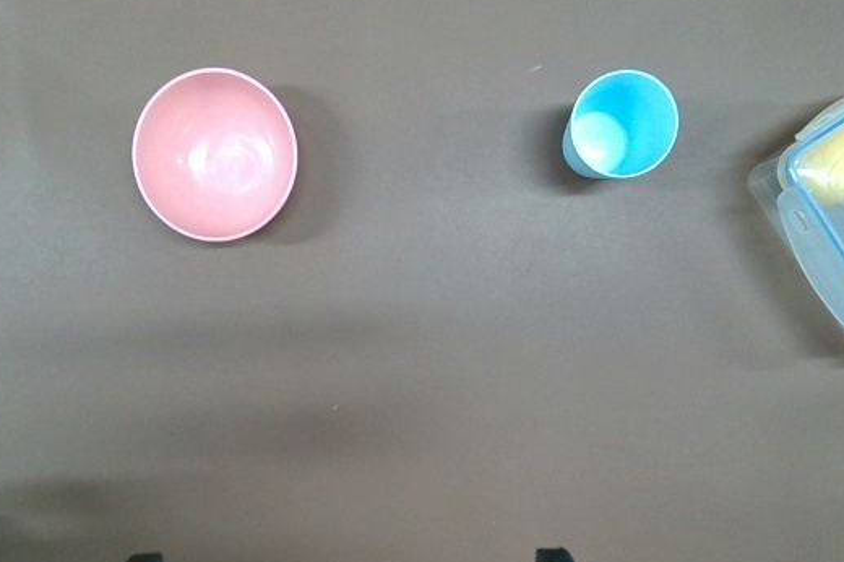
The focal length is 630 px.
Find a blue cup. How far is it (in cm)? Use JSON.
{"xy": [624, 124], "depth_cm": 51.9}
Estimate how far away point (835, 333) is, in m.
0.536
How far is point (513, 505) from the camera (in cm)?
57.0
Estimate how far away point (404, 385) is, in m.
0.563
